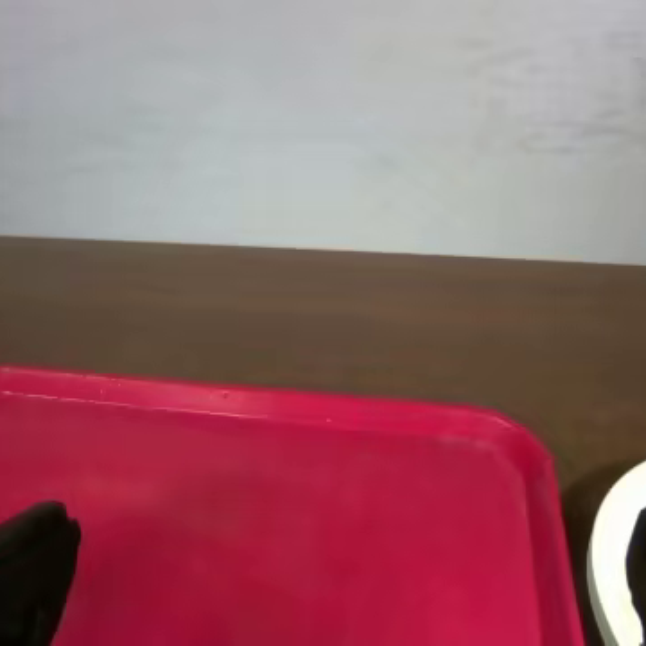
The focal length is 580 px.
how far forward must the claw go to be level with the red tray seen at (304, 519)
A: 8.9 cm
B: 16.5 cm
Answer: B
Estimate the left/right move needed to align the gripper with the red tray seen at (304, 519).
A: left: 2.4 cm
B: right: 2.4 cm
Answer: A
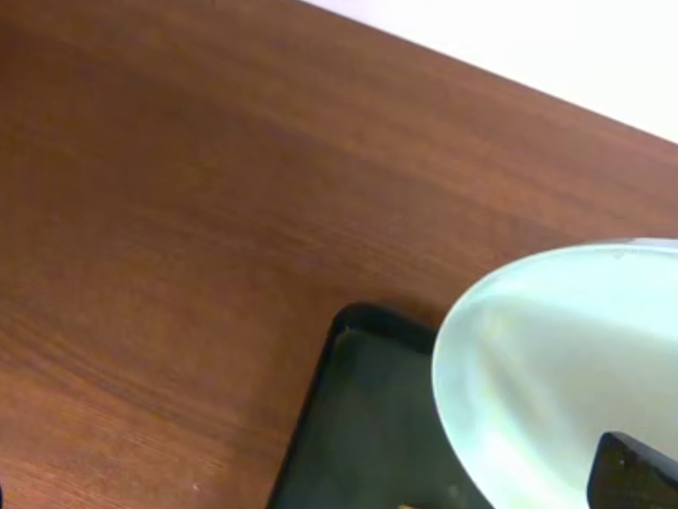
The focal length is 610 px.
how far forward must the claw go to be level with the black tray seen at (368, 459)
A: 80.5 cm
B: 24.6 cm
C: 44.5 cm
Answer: B
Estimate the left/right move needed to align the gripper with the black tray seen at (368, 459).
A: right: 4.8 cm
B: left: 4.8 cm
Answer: A
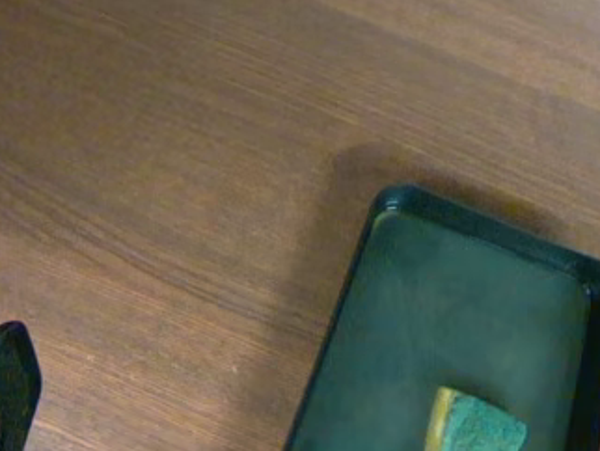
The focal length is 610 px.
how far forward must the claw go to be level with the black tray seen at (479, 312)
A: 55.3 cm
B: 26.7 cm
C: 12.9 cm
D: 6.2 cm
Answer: B
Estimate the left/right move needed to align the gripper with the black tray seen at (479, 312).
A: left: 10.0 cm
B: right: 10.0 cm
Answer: B
